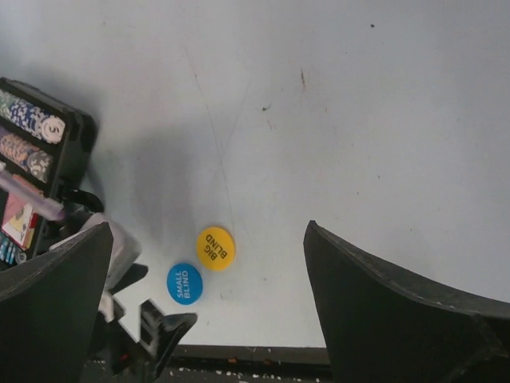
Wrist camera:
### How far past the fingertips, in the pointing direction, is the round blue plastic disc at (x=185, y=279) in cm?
9.9 centimetres

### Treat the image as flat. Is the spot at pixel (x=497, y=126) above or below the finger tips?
Above

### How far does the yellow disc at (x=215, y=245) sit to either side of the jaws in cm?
Right: 0.8 centimetres

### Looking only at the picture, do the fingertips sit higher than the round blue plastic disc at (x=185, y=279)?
Yes

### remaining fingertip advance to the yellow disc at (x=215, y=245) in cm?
12.0 centimetres

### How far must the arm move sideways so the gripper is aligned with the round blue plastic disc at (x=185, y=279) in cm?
Left: 2.8 centimetres

